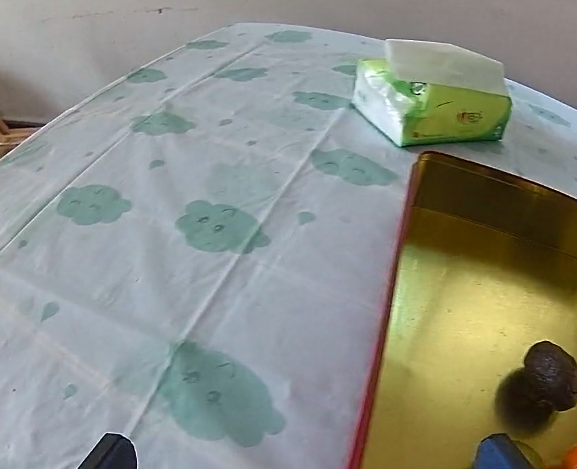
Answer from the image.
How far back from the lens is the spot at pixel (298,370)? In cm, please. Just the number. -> 19.1
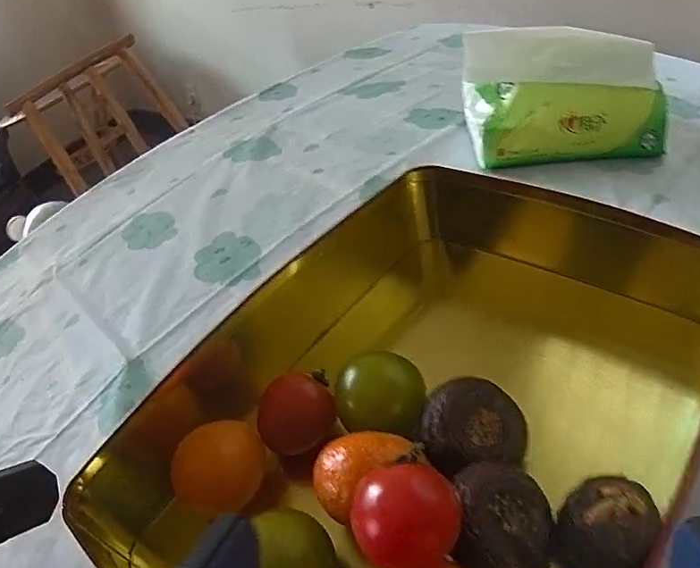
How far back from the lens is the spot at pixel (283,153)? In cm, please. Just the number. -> 45.9
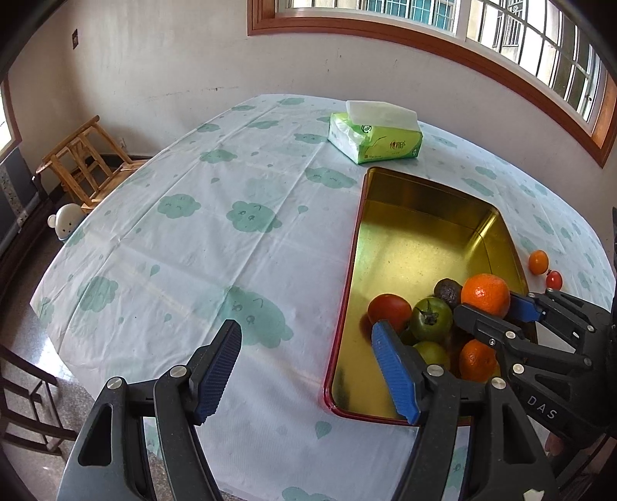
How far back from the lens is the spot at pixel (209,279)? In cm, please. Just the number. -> 20.4
